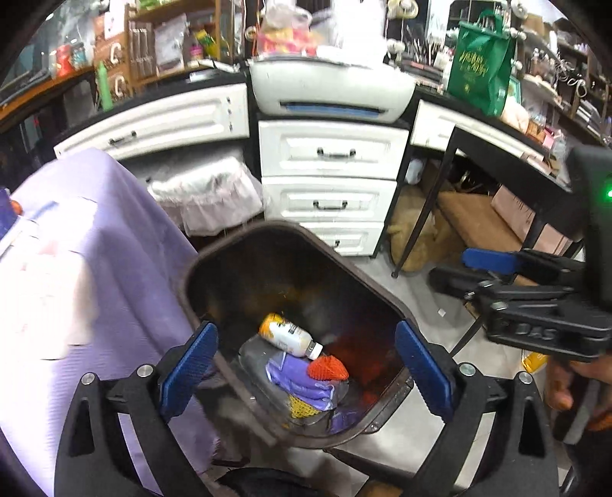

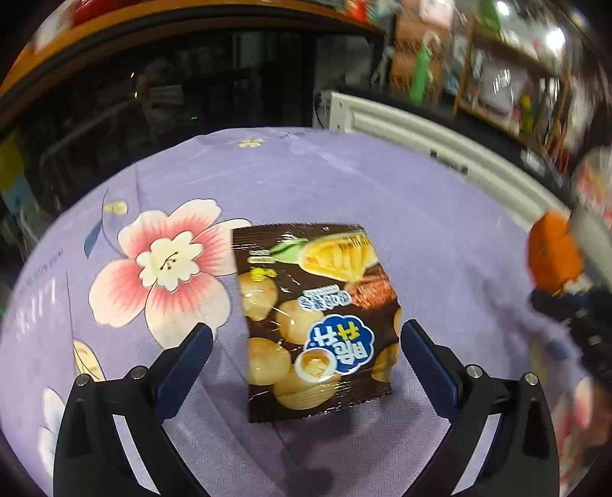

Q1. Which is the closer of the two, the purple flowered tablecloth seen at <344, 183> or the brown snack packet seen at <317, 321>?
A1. The brown snack packet.

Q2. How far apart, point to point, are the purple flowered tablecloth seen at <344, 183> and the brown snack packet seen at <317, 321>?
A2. ~16.6 centimetres.

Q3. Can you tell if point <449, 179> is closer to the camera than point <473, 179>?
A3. Yes.

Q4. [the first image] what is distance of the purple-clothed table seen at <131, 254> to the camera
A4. ~14.7 centimetres.

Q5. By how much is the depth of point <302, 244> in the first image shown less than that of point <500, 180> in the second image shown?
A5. 7.0 centimetres.

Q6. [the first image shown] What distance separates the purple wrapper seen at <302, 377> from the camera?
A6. ~44.9 centimetres.

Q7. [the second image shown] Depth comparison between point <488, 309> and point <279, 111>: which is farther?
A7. Point <279, 111>.

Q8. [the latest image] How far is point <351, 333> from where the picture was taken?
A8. ~13.4 centimetres.

